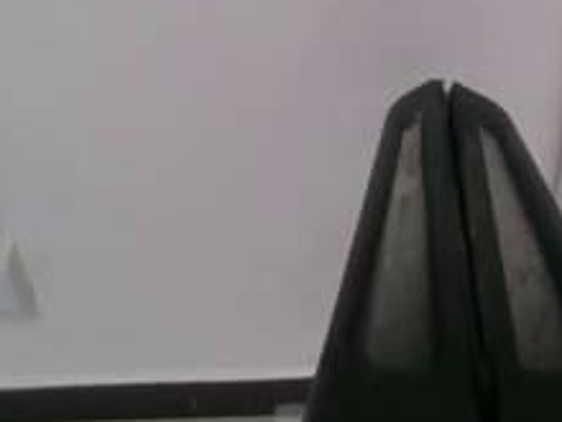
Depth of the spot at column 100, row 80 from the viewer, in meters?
roughly 0.769 metres
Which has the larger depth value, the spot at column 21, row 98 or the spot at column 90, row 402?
the spot at column 90, row 402
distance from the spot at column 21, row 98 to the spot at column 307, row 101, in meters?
roughly 0.262 metres
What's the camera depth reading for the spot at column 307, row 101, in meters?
roughly 0.777 metres
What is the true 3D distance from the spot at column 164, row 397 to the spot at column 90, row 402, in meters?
roughly 0.092 metres
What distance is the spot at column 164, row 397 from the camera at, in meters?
roughly 1.072 metres
